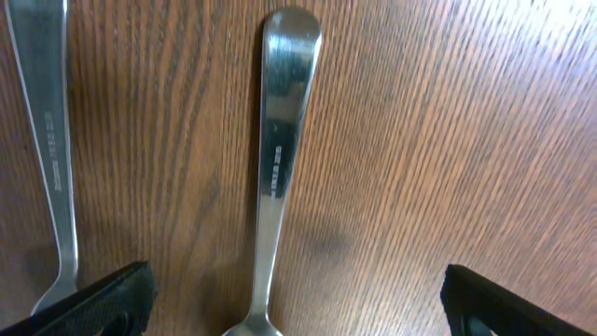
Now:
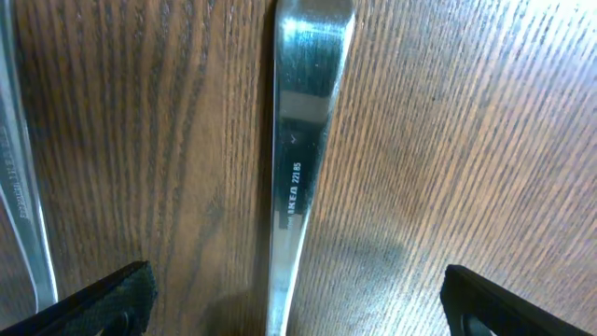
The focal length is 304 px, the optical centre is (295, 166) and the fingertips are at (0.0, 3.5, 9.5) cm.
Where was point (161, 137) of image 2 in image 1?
[172, 126]
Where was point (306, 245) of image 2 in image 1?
[286, 218]
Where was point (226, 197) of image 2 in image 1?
[222, 176]
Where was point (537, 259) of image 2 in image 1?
[478, 235]
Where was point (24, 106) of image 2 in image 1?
[67, 97]
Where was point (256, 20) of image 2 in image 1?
[249, 36]
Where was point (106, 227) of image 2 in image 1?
[122, 201]
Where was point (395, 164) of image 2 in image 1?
[358, 151]
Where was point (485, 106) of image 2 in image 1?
[425, 107]
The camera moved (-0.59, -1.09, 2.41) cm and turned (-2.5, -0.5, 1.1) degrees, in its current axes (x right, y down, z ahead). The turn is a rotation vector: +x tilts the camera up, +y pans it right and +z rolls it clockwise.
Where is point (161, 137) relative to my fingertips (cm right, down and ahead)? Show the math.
In image 1: (172, 126)
Lens distortion: small
With the camera's turn undone = (172, 126) rotated by (2.5, 0.5, -1.1) degrees = (173, 115)
Disparity in y = 115 − 137 = -22 px
Pixels from centre = 115 − 166 = -51 px
Depth = (focal length × move down − pixels from centre × move ahead) / disparity = (304 × (-1.09) − (-51) × 2.41) / (-22) = (-331.36 − (-122.91)) / (-22) = -208.45 / (-22) = 9.5 cm
Right of the camera = (x − centre x) × depth / focal length = (161 − 295) × 9.5 / 304 = -4.2 cm
Down from the camera = (y − centre y) × depth / focal length = (137 − 166) × 9.5 / 304 = -0.9 cm
Offset = (right, down, depth) − fingertips = (-4.2, -0.9, 9.5) − (0.0, 3.5, 9.5) = (-4.2, -4.4, 0.0) cm
Between the fingers? no
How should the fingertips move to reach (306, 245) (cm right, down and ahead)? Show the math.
In image 1: (286, 218)
Lens distortion: small
With the camera's turn undone = (286, 218) rotated by (2.5, 0.5, -1.1) degrees = (290, 205)
Disparity in y = 205 − 245 = -40 px
Pixels from centre = 205 − 166 = 39 px
Depth = (focal length × move down − pixels from centre × move ahead) / disparity = (304 × (-1.09) − 39 × 2.41) / (-40) = (-331.36 − 93.99) / (-40) = -425.35 / (-40) = 10.6 cm
Right of the camera = (x − centre x) × depth / focal length = (306 − 295) × 10.6 / 304 = 0.4 cm
Down from the camera = (y − centre y) × depth / focal length = (245 − 166) × 10.6 / 304 = 2.8 cm
Offset = (right, down, depth) − fingertips = (0.4, 2.8, 10.6) − (0.0, 3.5, 9.5) = (0.4, -0.7, 1.1) cm
Between the fingers? maybe
